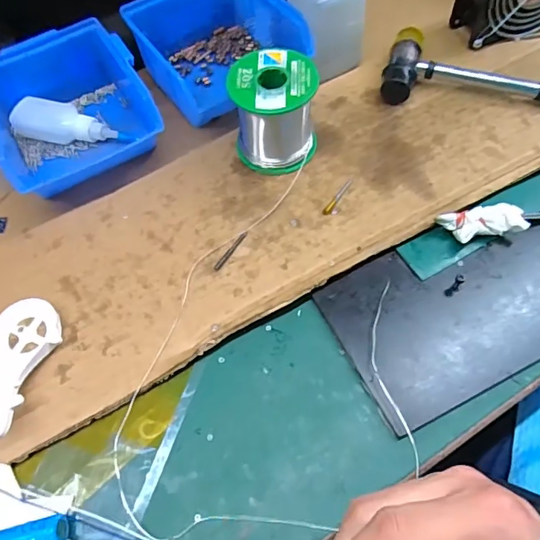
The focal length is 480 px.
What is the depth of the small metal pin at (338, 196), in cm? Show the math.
Opposite edges: (351, 181), (323, 215)
True span ~ 3.5 cm
Apparent span = sqrt((351 - 323)**2 + (215 - 181)**2) = 44 px
Depth = focal length * true span / apparent span = 480 * 3.5 / 44 = 38.2 cm
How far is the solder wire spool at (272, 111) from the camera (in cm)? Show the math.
Opposite edges: (274, 48), (274, 175)
True span ~ 10.3 cm
Apparent span = 175 - 48 = 127 px
Depth = focal length * true span / apparent span = 480 * 10.3 / 127 = 38.9 cm
